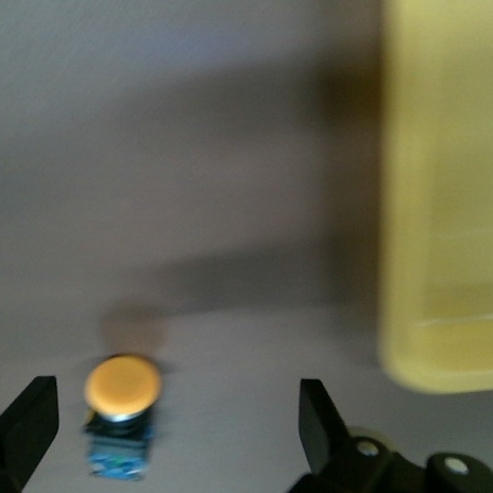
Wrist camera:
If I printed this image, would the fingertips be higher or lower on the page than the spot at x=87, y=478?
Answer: higher
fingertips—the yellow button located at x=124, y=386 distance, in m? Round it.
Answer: 0.08
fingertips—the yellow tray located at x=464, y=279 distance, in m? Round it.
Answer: 0.16
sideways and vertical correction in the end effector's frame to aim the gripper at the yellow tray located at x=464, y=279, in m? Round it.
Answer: 0.14 right and 0.03 up
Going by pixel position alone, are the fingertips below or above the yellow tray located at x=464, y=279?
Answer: below
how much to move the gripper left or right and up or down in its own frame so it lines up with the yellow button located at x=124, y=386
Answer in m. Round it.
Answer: 0.04 left and 0.03 down
